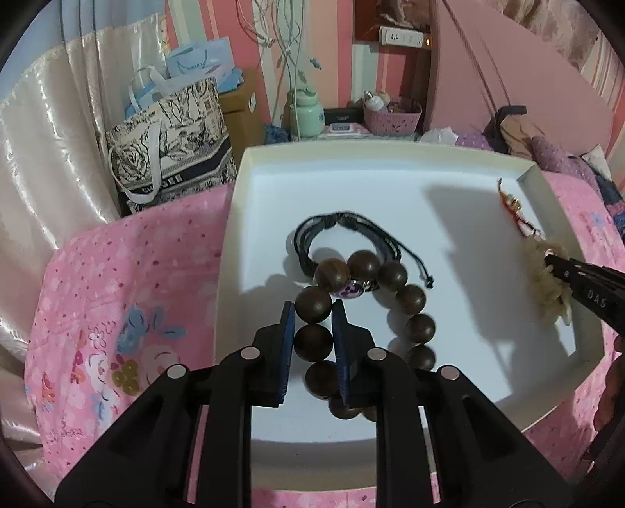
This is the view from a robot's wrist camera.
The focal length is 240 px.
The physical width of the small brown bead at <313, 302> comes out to 2 centimeters.
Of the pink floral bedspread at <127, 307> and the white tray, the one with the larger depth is the white tray.
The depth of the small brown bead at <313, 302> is 11 centimeters.
